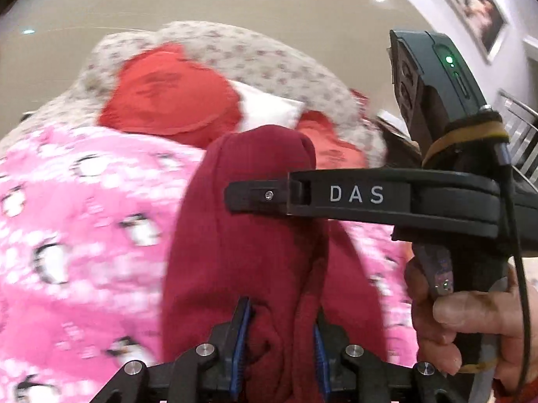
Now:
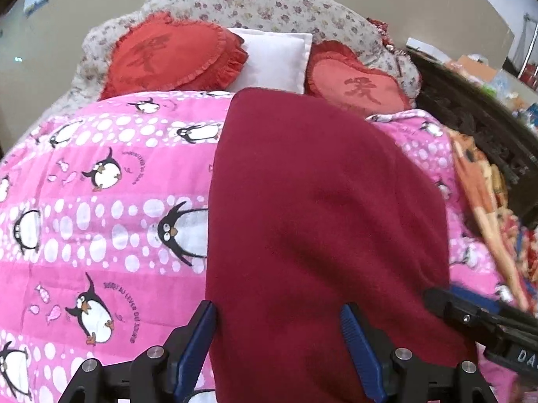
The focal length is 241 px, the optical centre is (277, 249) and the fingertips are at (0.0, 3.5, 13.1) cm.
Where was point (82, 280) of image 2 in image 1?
[121, 326]
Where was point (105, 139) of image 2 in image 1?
[136, 191]
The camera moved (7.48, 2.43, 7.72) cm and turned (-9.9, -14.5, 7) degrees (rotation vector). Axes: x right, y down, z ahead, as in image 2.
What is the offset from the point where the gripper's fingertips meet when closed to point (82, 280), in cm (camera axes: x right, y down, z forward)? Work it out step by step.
Same point in image 1: (121, 326)
Lens distortion: too large to triangulate
Estimated depth ≈ 15.3 cm
Right of the camera ≈ -16.6 cm
Down from the camera ≈ 2.6 cm
Offset = (right, down, depth) − fingertips = (-16.6, 2.6, 15.3) − (0.0, 3.5, 13.1) = (-16.6, -0.9, 2.2) cm
Between the fingers? no
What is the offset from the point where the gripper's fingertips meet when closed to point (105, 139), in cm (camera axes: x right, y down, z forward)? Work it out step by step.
Same point in image 1: (136, 191)
Lens distortion: too large to triangulate
Estimated depth ≈ 19.4 cm
Right of the camera ≈ -19.1 cm
Down from the camera ≈ -12.1 cm
Offset = (right, down, depth) − fingertips = (-19.1, -12.1, 19.4) − (0.0, 3.5, 13.1) = (-19.1, -15.6, 6.3) cm
Between the fingers? no
